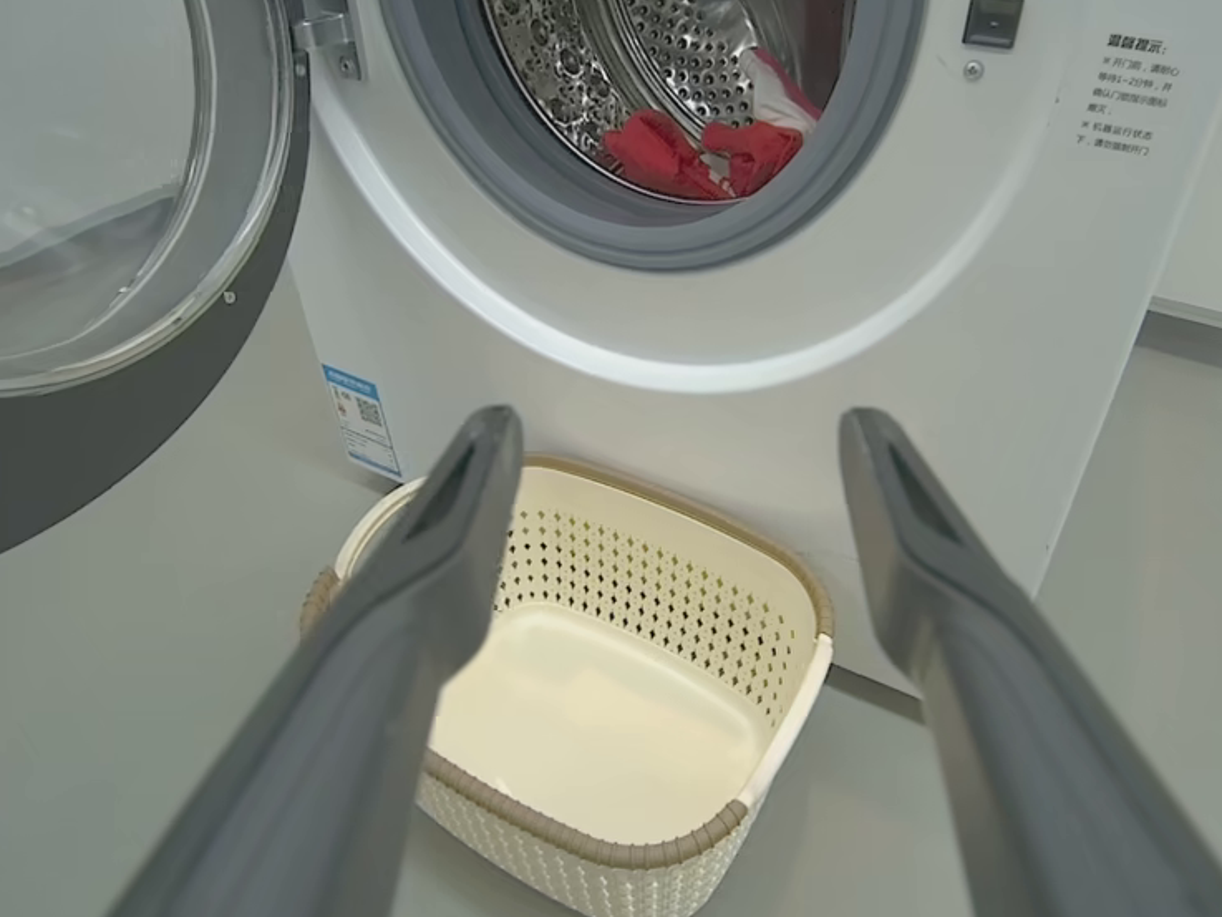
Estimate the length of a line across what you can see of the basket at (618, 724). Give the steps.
True span ≈ 24.0 cm
Edge pixels: (555, 899), (698, 508)
Span in the image = √((698 − 555)² + (899 − 508)²) = 416 px
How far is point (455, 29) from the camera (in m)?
0.507
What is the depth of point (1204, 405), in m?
0.888
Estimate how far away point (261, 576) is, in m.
0.670
